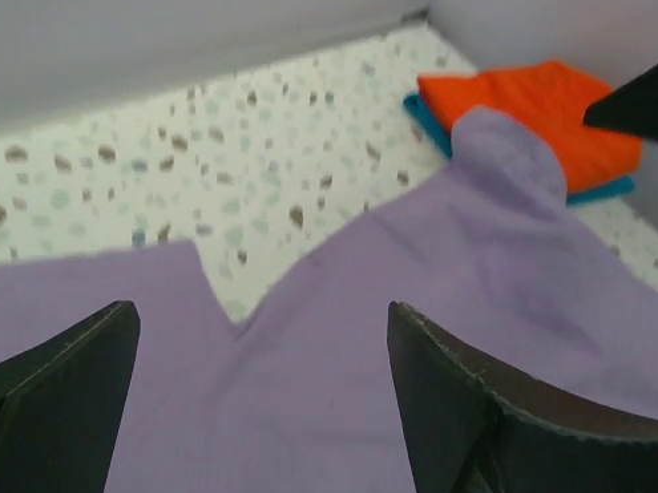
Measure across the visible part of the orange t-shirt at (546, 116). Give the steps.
True size: about 21.4 cm
Opposite edges: (467, 77), (638, 162)
Size in the image = sqrt((638 - 467)^2 + (162 - 77)^2) = 191 px
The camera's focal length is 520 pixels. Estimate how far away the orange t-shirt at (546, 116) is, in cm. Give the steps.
Distance from the camera = focal length * true size / size in the image = 520 * 21.4 / 191 = 58.3 cm
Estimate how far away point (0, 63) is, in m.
0.443
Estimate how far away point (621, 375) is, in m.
0.482
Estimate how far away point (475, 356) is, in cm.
10.1
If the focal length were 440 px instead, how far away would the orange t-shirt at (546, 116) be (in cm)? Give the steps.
Distance from the camera = focal length * true size / size in the image = 440 * 21.4 / 191 = 49.3 cm
